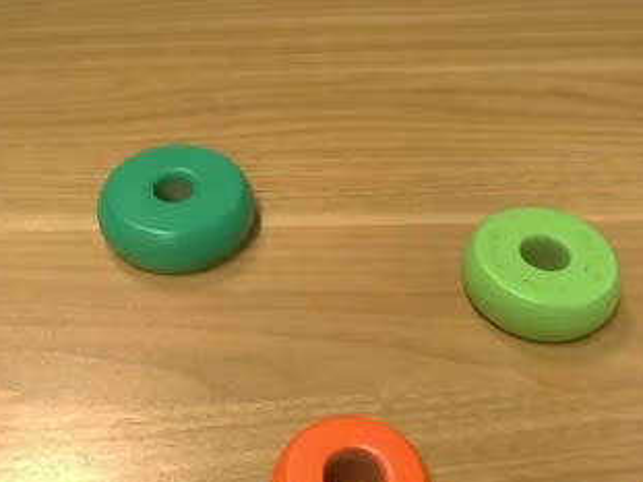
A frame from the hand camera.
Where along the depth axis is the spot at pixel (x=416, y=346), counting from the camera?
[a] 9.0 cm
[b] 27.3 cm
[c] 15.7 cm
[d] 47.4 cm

b

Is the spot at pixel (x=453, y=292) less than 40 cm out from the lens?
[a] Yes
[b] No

a

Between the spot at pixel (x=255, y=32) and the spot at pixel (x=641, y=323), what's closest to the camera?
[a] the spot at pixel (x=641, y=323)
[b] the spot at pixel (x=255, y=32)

a

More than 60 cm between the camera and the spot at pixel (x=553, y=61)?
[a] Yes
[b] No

b

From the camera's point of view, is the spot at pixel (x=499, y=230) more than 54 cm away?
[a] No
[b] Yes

a

